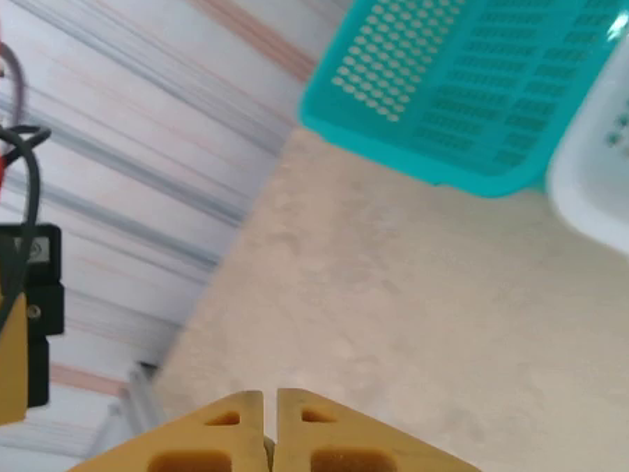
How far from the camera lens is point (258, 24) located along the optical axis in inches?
27.16

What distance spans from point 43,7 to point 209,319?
405 millimetres

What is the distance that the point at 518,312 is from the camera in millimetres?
398

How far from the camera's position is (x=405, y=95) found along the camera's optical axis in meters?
0.53

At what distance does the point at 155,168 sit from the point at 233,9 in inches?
8.74

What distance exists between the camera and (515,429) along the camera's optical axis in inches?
14.65

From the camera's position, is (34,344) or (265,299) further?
(265,299)

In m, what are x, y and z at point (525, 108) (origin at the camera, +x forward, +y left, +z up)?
(0.449, -0.168, 0.102)

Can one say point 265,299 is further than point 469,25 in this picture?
Yes

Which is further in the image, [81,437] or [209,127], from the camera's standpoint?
[81,437]

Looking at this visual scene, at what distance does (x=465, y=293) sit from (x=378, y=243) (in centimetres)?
10.8

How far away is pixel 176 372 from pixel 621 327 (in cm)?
51.8

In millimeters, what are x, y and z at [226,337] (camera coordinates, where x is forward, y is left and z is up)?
(645, 104, -119)

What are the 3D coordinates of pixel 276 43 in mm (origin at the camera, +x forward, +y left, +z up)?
(712, 50, 252)

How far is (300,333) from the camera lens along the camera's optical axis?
0.56m

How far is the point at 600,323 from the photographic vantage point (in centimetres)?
35.8

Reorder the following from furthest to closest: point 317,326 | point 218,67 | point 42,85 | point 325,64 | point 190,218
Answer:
point 190,218 > point 218,67 > point 42,85 > point 317,326 > point 325,64

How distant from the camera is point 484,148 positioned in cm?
46.4

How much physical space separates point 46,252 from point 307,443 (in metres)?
0.16

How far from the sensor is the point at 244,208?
77.7 centimetres

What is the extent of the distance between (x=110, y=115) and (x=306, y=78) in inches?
10.60

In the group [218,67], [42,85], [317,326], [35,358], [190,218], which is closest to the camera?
[35,358]

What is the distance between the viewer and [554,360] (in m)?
0.37
